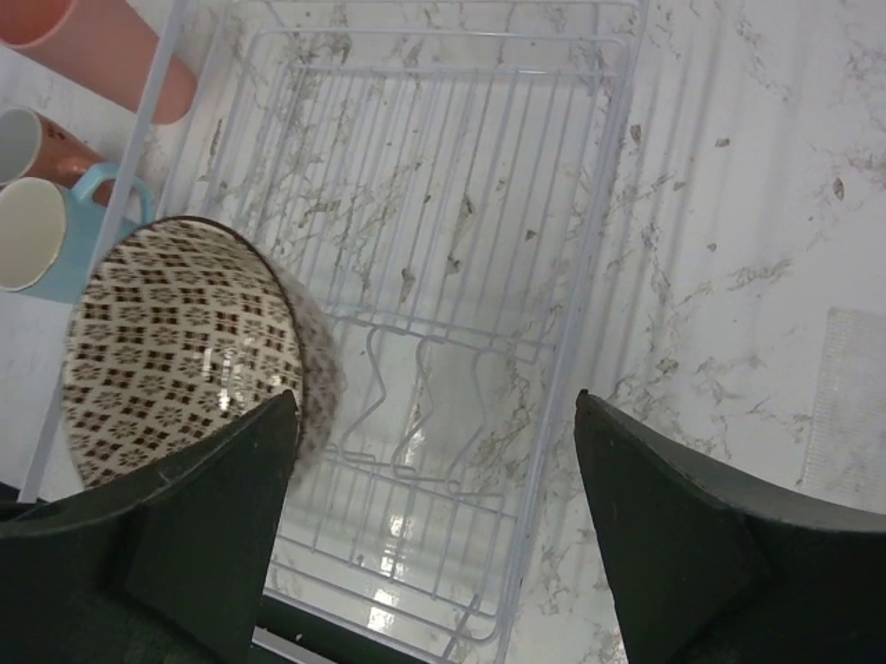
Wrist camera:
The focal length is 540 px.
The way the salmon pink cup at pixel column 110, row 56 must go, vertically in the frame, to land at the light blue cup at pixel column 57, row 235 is down.
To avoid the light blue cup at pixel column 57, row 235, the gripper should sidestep right.
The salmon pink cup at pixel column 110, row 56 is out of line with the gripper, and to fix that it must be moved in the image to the right.
